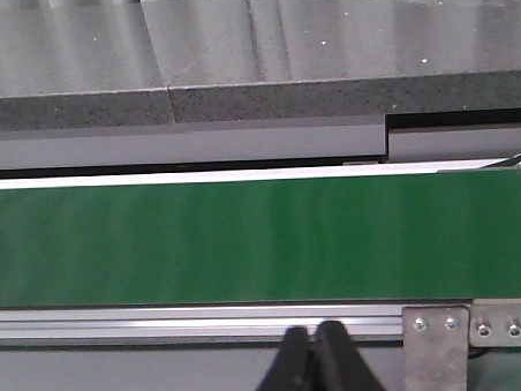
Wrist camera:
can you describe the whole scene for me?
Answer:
a wide green panel with a pale top edge runs across the middle, with a shiny metal rail below it and a metal piece with bolts at the lower right. above it there's a grey, stone-like slab with a glossy top. a dark, blurry shape pokes up at the bottom of the view.
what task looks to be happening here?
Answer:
no clear task is visible
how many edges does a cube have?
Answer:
a cube has 12 edges.
Is the point at (440, 352) located at the right of the gripper, in this picture?
Answer:
yes
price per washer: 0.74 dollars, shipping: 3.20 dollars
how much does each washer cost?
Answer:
0.74 dollars
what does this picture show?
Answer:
it shows a long green panel between a grey slab and a shiny metal rail, with a blurry dark shape at the bottom.
